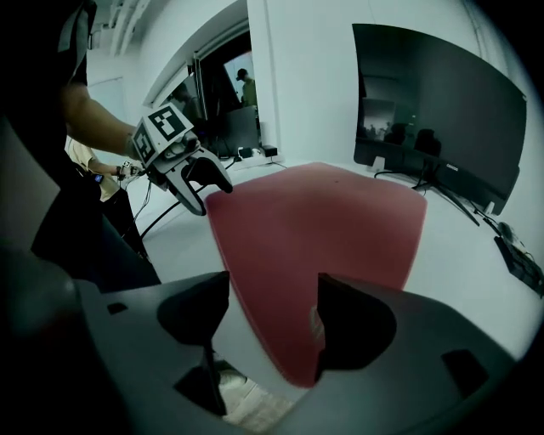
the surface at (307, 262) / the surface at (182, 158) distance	26.2 cm
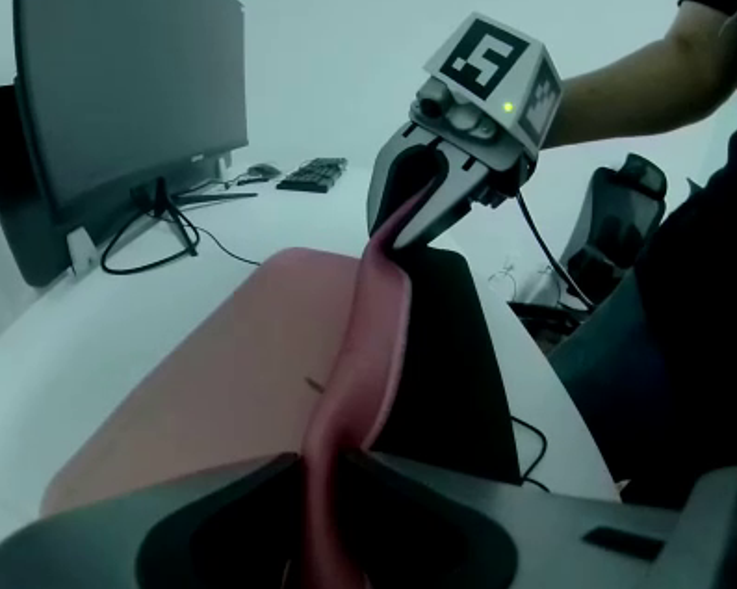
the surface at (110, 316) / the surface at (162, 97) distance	32.6 cm
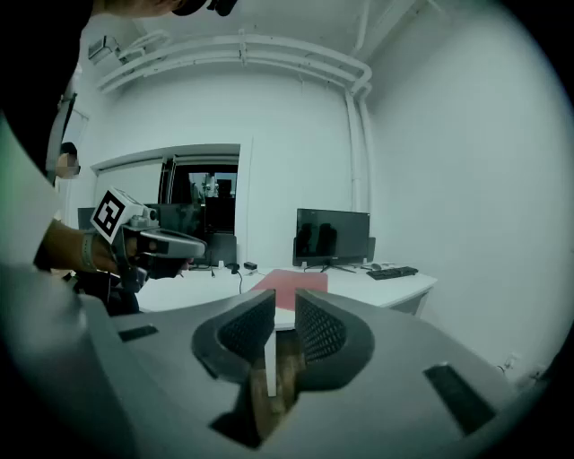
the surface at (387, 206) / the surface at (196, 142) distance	197.1 cm
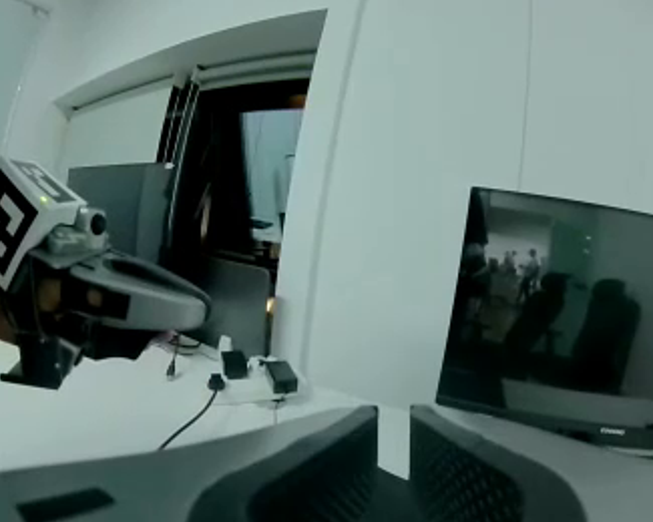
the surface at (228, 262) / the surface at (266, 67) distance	82.7 cm
